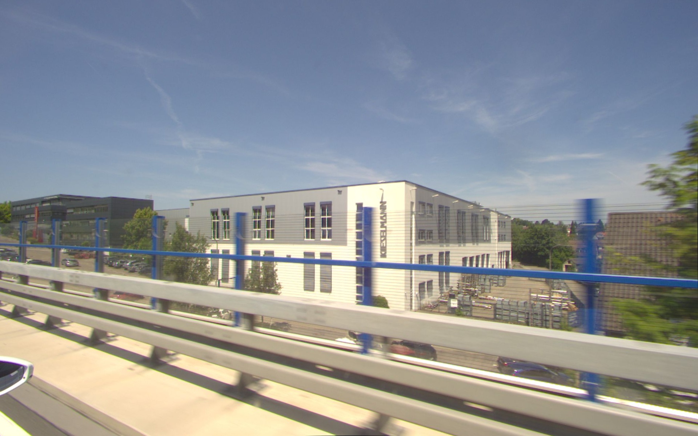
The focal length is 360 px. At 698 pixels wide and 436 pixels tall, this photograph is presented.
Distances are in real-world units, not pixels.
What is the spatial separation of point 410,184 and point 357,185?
7182 mm

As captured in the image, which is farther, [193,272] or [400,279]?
[400,279]

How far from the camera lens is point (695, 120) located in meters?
6.93

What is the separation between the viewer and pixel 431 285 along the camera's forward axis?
51.7m

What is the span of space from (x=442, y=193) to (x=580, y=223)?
5567 centimetres

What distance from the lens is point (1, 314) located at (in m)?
5.75

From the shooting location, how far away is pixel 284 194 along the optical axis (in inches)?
2185

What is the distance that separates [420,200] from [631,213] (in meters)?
29.2

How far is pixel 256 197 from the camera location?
5892cm

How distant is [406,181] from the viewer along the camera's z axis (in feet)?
147

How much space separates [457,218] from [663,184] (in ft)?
190

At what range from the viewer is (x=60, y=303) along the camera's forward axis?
4.55 meters

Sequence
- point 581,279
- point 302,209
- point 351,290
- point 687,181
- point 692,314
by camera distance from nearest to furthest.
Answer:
point 581,279, point 692,314, point 687,181, point 351,290, point 302,209

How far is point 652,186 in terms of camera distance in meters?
6.93

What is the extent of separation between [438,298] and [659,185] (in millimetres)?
49276

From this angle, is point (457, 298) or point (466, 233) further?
point (466, 233)

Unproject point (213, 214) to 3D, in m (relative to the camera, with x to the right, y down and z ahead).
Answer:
(-24.84, -1.71, 65.25)

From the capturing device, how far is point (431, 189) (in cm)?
5229

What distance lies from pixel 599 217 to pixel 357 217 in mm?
47918

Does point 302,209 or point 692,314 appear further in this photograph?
point 302,209

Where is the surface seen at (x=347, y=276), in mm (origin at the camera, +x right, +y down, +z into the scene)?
(-332, 6811, 48677)

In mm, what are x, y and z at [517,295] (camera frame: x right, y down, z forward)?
(29554, 11906, 62609)

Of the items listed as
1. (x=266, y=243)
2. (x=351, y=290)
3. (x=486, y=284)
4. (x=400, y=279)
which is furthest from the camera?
(x=486, y=284)
